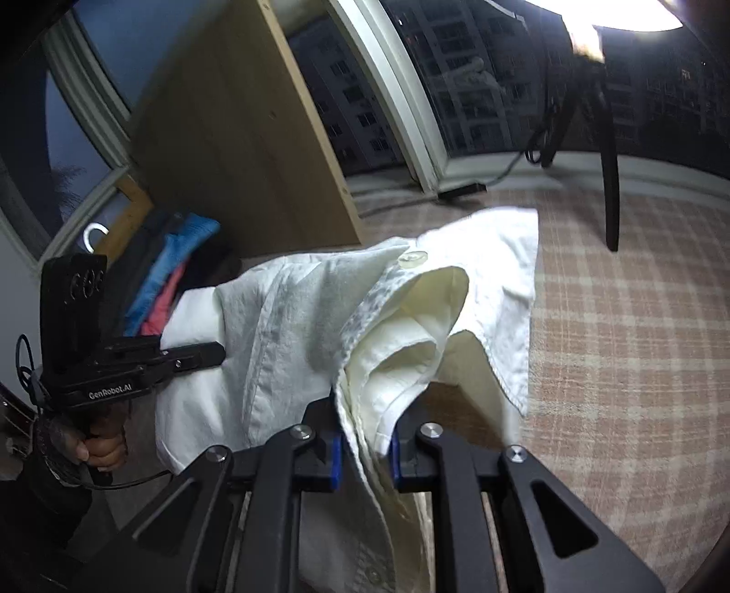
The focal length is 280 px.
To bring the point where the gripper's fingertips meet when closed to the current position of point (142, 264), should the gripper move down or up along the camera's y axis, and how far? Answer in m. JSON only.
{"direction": "up", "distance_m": 0.102}

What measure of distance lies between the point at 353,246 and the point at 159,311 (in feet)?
1.080

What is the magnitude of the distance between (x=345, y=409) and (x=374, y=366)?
0.016m

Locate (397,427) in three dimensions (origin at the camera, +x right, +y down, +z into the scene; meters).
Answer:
(0.010, 0.037, 0.079)

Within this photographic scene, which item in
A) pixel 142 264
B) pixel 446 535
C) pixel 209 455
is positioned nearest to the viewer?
pixel 446 535

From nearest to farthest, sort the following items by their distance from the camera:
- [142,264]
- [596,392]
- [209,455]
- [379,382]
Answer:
[209,455] < [379,382] < [596,392] < [142,264]

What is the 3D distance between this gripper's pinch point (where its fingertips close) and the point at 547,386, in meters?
0.137

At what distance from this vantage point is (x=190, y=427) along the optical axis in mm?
151

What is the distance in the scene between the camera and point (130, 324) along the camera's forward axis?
0.320m

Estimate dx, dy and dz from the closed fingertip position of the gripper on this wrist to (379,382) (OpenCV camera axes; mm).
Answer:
(4, -11, -39)

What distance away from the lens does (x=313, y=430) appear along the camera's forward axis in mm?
77

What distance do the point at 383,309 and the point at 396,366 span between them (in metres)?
0.020

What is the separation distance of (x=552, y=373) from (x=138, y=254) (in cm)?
56.6

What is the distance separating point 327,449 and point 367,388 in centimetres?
2.4

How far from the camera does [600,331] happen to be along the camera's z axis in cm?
16.6

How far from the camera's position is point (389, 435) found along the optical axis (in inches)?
3.10

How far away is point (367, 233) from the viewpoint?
0.395 meters

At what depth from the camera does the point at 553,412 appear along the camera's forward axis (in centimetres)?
15.3

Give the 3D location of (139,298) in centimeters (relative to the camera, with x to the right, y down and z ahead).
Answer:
(-35.5, -1.0, 33.7)

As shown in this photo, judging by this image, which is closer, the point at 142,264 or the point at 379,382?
the point at 379,382

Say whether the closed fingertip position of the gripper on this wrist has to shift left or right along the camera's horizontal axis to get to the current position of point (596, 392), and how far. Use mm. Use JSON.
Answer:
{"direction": "right", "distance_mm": 164}

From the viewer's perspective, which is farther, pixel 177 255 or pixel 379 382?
pixel 177 255

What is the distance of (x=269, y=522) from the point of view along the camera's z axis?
4.3 cm

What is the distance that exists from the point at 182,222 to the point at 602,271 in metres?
0.621

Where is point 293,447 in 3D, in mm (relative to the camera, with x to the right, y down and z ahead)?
(-20, 39, 69)

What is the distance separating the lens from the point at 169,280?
1.260 ft

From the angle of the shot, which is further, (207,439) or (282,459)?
(207,439)
